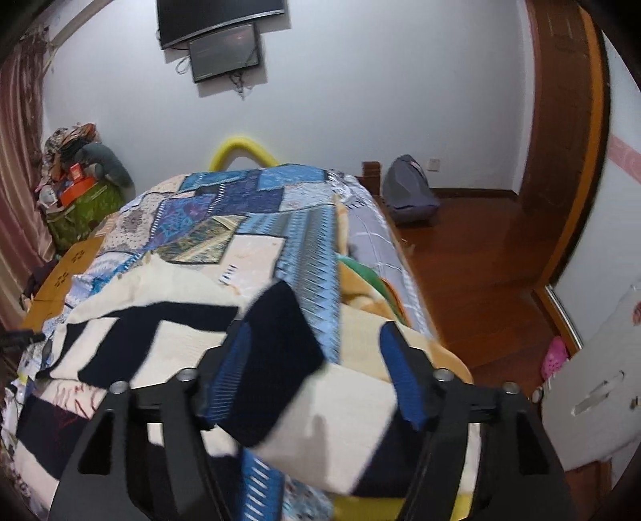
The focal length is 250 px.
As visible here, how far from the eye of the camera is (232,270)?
34.4cm

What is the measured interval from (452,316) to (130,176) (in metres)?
2.134

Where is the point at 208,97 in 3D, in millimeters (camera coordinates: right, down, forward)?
(-615, -992, 1115)

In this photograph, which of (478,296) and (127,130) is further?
(127,130)

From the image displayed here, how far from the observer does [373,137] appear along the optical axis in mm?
1357

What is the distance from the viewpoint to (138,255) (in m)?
0.458

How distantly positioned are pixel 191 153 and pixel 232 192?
983 mm

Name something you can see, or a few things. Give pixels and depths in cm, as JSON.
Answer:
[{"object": "garment", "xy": [277, 340], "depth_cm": 20.9}]

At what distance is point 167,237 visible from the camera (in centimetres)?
56.7

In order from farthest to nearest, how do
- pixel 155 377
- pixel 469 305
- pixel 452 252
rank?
pixel 452 252, pixel 469 305, pixel 155 377

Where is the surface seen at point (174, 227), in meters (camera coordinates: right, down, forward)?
(-0.374, -0.106, 0.590)

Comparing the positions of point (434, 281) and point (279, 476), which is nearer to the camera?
point (279, 476)

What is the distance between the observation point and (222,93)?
1.110 m

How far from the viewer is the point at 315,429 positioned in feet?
0.591

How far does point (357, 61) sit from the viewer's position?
3.394 ft

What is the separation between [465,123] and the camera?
1.252 meters

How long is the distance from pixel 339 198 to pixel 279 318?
48.3 centimetres

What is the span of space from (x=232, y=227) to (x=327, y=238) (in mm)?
180
